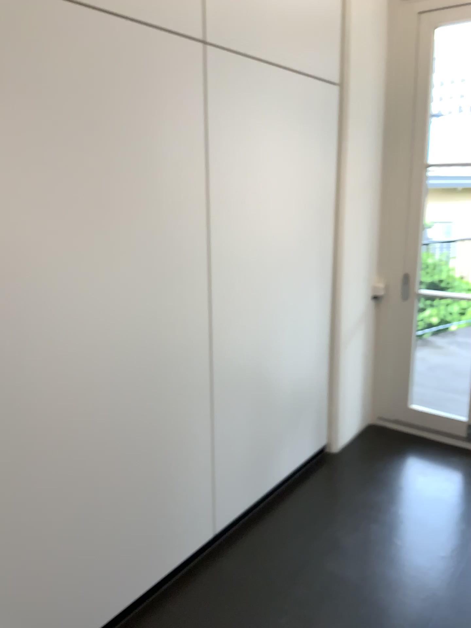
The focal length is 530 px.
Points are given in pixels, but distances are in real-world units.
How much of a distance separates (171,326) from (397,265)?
1.90 m

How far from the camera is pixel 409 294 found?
134 inches

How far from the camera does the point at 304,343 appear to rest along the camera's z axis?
293 centimetres

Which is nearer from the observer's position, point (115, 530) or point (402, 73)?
point (115, 530)

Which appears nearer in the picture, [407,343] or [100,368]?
[100,368]

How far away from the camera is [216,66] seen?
205 centimetres

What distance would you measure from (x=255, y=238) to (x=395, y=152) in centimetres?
140

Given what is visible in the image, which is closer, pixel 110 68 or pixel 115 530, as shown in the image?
pixel 110 68

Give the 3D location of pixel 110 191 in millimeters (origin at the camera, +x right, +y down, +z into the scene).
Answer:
(-402, -375, 1715)

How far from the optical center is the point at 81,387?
5.64 feet

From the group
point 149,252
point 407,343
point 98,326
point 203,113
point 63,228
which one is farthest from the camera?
point 407,343

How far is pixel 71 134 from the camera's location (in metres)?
1.57

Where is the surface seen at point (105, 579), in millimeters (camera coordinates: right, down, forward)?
(-466, 982, 1914)

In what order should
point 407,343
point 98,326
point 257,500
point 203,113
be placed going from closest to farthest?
point 98,326, point 203,113, point 257,500, point 407,343

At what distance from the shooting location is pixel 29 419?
5.16 feet

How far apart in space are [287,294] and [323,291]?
413mm

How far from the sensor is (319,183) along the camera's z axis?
9.32ft

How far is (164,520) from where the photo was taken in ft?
7.05

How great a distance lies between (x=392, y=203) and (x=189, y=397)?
195 cm

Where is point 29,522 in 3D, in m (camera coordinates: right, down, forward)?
(-0.63, 0.66, 1.62)

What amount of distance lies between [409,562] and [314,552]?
414mm

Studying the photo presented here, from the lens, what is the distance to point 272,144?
7.99 ft

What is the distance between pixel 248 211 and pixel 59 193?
3.22 ft
